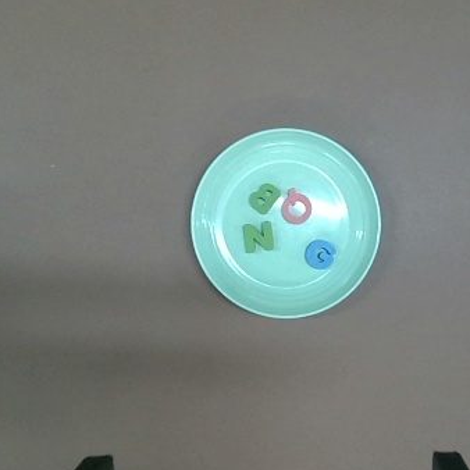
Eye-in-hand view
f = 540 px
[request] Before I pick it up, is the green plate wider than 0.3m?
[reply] No.
